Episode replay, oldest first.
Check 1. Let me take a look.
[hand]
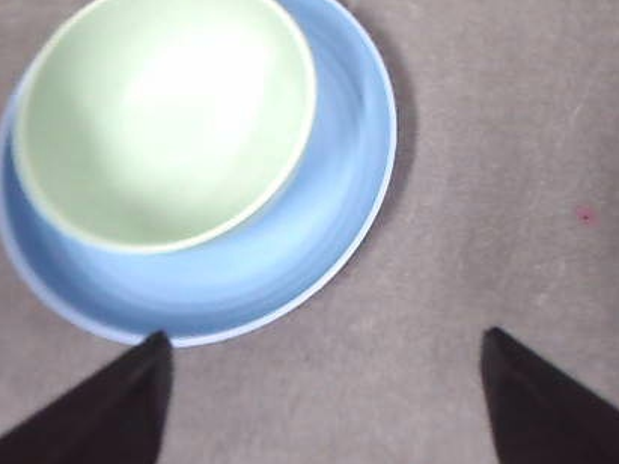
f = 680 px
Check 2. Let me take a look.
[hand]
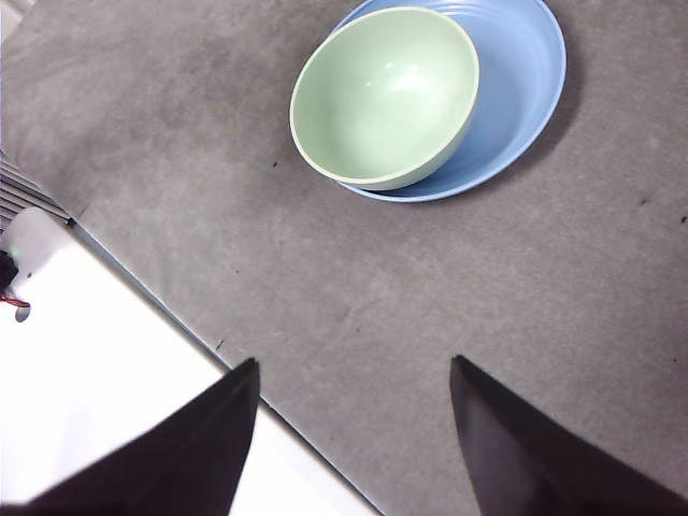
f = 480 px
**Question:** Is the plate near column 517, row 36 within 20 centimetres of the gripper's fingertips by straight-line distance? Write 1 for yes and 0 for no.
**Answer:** 0

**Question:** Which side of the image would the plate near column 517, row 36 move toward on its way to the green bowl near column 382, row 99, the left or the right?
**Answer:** left

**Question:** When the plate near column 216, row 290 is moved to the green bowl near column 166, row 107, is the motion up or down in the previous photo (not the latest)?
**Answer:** up

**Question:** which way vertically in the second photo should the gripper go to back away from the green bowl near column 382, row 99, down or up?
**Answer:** down

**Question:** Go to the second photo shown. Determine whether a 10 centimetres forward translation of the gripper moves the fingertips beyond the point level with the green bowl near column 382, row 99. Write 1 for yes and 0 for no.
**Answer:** 0

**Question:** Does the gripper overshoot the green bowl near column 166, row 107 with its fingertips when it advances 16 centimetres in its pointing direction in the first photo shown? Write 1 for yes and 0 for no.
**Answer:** 0

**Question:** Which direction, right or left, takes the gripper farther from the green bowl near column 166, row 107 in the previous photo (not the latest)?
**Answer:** right

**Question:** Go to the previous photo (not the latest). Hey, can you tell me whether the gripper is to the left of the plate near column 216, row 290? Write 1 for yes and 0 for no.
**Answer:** 0

